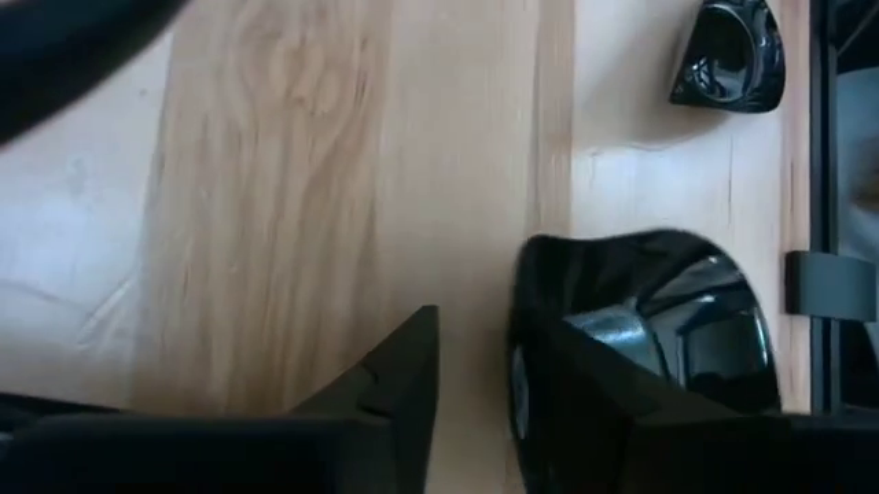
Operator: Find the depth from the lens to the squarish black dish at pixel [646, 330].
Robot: 10.6 centimetres
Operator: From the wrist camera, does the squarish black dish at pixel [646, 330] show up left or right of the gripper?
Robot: right
